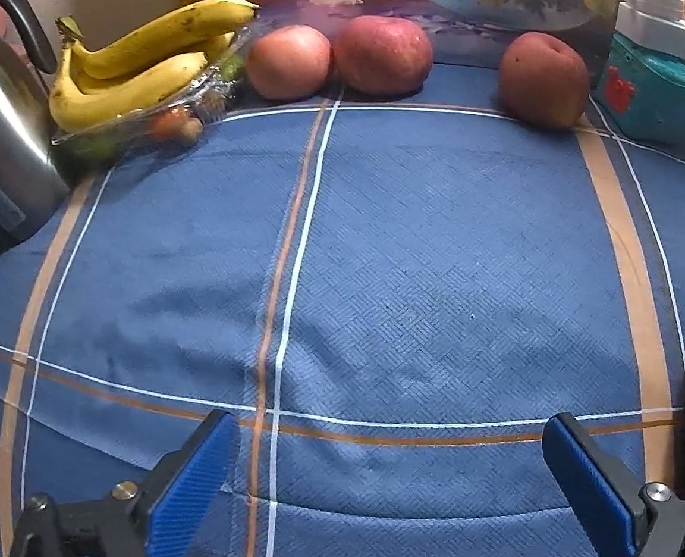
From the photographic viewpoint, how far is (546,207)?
0.204m

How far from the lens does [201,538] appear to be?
0.459ft

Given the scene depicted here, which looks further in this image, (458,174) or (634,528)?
(458,174)

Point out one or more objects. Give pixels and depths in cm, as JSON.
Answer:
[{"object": "blue checked cloth", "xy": [412, 256], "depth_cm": 19.9}]

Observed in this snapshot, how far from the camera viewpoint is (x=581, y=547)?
11.2 centimetres

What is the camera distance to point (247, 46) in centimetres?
26.4

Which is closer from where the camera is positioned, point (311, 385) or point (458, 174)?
point (311, 385)

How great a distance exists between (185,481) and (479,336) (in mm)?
148

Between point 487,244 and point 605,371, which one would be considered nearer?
point 605,371

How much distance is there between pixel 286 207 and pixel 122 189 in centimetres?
16.1

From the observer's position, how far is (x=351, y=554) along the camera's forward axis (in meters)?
0.131

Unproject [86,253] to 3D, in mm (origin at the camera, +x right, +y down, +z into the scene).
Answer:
(-206, -24, 239)

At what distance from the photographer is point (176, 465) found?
79mm

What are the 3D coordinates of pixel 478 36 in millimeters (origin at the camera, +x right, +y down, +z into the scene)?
(118, -230, 270)

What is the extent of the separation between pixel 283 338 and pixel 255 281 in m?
0.039

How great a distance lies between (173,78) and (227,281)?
0.568ft

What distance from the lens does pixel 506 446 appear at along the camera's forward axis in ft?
0.478

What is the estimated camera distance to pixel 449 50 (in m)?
0.287
